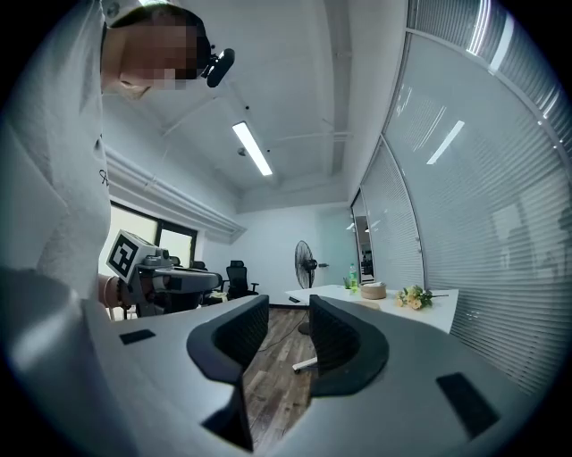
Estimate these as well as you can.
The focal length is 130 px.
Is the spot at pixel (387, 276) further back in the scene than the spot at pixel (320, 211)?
nope
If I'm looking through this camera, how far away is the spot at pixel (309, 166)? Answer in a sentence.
The image puts the spot at pixel (309, 166) at a depth of 330 centimeters.
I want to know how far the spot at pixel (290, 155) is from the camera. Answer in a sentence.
Measured from the camera, the spot at pixel (290, 155) is 294 centimeters away.
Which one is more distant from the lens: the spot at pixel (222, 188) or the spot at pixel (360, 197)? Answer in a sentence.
Of the pair the spot at pixel (222, 188) and the spot at pixel (360, 197), the one farther out is the spot at pixel (222, 188).
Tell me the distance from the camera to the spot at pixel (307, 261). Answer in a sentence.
From the viewpoint of this photo, the spot at pixel (307, 261) is 206 centimeters away.
